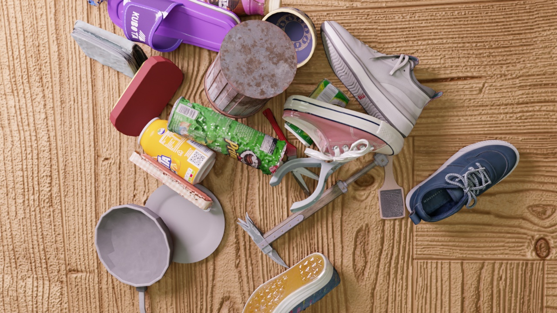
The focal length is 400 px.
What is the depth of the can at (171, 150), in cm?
79.8
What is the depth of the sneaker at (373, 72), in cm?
74.5
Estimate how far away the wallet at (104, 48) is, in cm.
78.8
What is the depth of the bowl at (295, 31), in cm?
75.9
